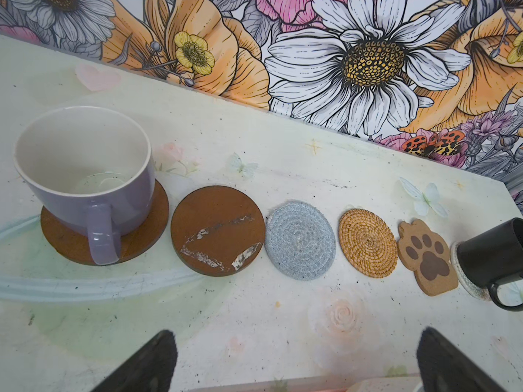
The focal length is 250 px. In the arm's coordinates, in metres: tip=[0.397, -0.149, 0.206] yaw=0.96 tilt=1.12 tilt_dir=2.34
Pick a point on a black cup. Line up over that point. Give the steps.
Black cup: pixel (502, 254)
Spot straight below the gripper: (221, 376)
Offset right in the picture: about 0.383 m
Offset up in the picture: about 0.146 m
Picture right, in the arm's axes = (cos(yaw), sin(yaw)) = (cos(0.96), sin(0.96)) = (0.574, 0.819)
Picture up, in the arm's axes = (-sin(yaw), cos(yaw)) = (-0.819, 0.574)
Move = offset right * picture right + offset up * picture up = 0.383 * (0.574, 0.819) + 0.146 * (-0.819, 0.574) = (0.100, 0.397) m
New position = tip + move = (0.397, -0.149) + (0.100, 0.397) = (0.497, 0.248) m
Length of the move = sqrt(0.100^2 + 0.397^2) = 0.409 m
Lined up to begin with (within 0.02 m)? 0.409 >= 0.02, so no
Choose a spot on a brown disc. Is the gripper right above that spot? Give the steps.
Brown disc: pixel (67, 246)
Spot straight below the gripper: (221, 376)
Offset right in the picture: about -0.158 m
Offset up in the picture: about 0.093 m
Picture right, in the arm's axes = (cos(yaw), sin(yaw)) = (cos(0.96), sin(0.96)) = (0.574, 0.819)
Picture up, in the arm's axes = (-sin(yaw), cos(yaw)) = (-0.819, 0.574)
Move = offset right * picture right + offset up * picture up = -0.158 * (0.574, 0.819) + 0.093 * (-0.819, 0.574) = (-0.167, -0.076) m
New position = tip + move = (0.397, -0.149) + (-0.167, -0.076) = (0.230, -0.225) m
Length of the move = sqrt((-0.167)^2 + (-0.076)^2) = 0.183 m
Lined up (within 0.02 m)? 0.183 >= 0.02, so no
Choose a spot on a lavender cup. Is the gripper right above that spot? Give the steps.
Lavender cup: pixel (86, 173)
Spot straight below the gripper: (221, 376)
Offset right in the picture: about -0.167 m
Offset up in the picture: about 0.162 m
Picture right, in the arm's axes = (cos(yaw), sin(yaw)) = (cos(0.96), sin(0.96)) = (0.574, 0.819)
Picture up, in the arm's axes = (-sin(yaw), cos(yaw)) = (-0.819, 0.574)
Move = offset right * picture right + offset up * picture up = -0.167 * (0.574, 0.819) + 0.162 * (-0.819, 0.574) = (-0.229, -0.044) m
New position = tip + move = (0.397, -0.149) + (-0.229, -0.044) = (0.168, -0.193) m
Length of the move = sqrt((-0.229)^2 + (-0.044)^2) = 0.233 m
Lined up (within 0.02 m)? 0.233 >= 0.02, so no
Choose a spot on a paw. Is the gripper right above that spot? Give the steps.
Paw: pixel (429, 258)
Spot straight below the gripper: (221, 376)
Offset right in the picture: about 0.313 m
Offset up in the picture: about 0.157 m
Picture right, in the arm's axes = (cos(yaw), sin(yaw)) = (cos(0.96), sin(0.96)) = (0.574, 0.819)
Picture up, in the arm's axes = (-sin(yaw), cos(yaw)) = (-0.819, 0.574)
Move = offset right * picture right + offset up * picture up = 0.313 * (0.574, 0.819) + 0.157 * (-0.819, 0.574) = (0.051, 0.346) m
New position = tip + move = (0.397, -0.149) + (0.051, 0.346) = (0.448, 0.197) m
Length of the move = sqrt(0.051^2 + 0.346^2) = 0.350 m
Lined up (within 0.02 m)? 0.350 >= 0.02, so no
